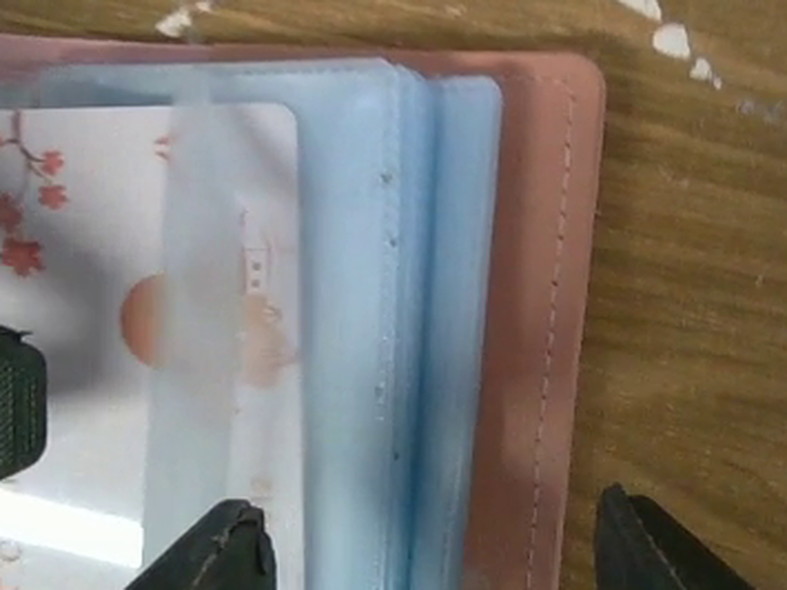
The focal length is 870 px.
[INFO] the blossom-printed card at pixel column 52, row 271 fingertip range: 64 millimetres
